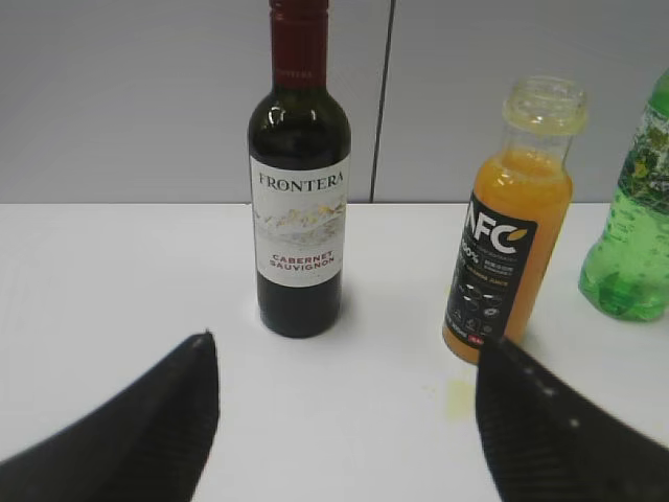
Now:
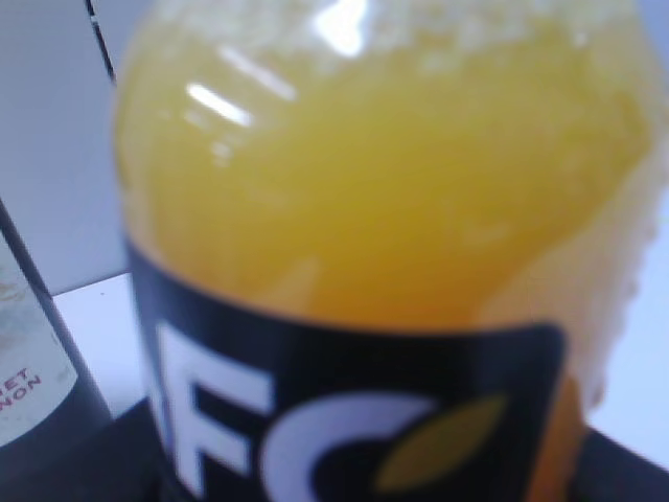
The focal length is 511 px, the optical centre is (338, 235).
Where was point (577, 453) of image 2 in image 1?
on the gripper
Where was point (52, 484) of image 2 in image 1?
on the gripper
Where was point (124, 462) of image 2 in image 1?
on the gripper
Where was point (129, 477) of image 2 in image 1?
on the gripper
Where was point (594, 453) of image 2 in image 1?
on the gripper
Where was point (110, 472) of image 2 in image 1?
on the gripper
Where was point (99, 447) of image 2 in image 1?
on the gripper
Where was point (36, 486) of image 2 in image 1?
on the gripper
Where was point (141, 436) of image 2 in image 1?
on the gripper
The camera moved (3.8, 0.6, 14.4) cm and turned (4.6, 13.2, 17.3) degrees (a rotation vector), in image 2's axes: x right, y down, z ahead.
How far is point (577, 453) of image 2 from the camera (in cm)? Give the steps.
Same point in image 1: it moves with the camera, so can't triangulate
Depth by eye ≈ 7.2 cm
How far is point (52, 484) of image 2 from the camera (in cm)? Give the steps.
Same point in image 1: it moves with the camera, so can't triangulate
Depth by eye ≈ 6.4 cm
